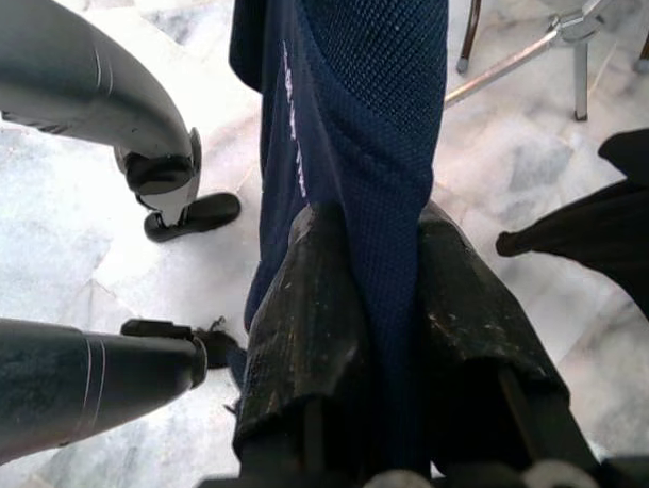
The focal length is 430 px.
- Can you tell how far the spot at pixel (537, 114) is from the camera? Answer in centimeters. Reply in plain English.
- The distance from the camera to the spot at pixel (537, 114) is 96.8 centimeters.
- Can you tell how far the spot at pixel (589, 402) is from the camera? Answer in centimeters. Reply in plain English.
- The distance from the camera to the spot at pixel (589, 402) is 83.9 centimeters.
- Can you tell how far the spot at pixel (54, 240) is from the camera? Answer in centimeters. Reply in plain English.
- The distance from the camera to the spot at pixel (54, 240) is 82.0 centimeters.
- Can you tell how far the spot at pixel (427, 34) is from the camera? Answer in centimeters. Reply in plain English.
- The distance from the camera to the spot at pixel (427, 34) is 6.3 centimeters.
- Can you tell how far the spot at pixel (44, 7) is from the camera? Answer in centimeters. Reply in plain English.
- The distance from the camera to the spot at pixel (44, 7) is 27.8 centimeters.
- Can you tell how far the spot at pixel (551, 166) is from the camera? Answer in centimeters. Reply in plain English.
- The distance from the camera to the spot at pixel (551, 166) is 93.7 centimeters.
